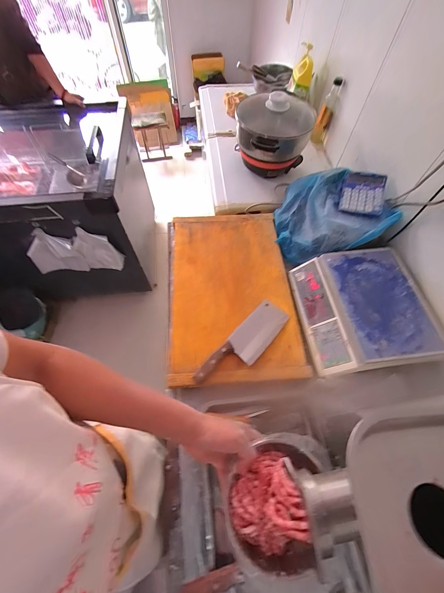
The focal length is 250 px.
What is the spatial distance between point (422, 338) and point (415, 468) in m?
0.456

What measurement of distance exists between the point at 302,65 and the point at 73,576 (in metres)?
1.626

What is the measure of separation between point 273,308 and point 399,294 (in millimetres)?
338

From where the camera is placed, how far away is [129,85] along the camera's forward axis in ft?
6.506

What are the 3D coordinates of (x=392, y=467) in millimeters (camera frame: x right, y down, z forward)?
(183, 183, 268)

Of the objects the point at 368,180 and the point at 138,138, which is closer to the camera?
the point at 368,180

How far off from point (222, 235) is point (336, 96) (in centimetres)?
76.9

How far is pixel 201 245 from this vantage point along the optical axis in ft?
2.749

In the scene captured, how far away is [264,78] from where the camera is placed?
4.142 ft

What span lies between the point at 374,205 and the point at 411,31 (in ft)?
1.495

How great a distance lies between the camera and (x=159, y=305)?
186.4cm

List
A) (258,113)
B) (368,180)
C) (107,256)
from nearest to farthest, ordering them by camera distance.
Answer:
(368,180) → (258,113) → (107,256)

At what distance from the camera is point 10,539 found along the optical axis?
0.564ft

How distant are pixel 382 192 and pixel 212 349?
70.4 centimetres

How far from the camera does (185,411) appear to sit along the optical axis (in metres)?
0.394

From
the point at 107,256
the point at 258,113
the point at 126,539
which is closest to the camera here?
the point at 126,539

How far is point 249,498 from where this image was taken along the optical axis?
38.0 centimetres

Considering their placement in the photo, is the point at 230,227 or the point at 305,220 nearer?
the point at 305,220

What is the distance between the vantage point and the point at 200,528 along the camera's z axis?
508mm

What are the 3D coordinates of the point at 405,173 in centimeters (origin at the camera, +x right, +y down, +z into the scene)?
(66.7, -44.5, 89.6)

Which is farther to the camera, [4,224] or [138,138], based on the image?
[138,138]

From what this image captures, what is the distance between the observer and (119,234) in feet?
3.703

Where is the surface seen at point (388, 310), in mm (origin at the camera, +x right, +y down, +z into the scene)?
(435, 37, 650)
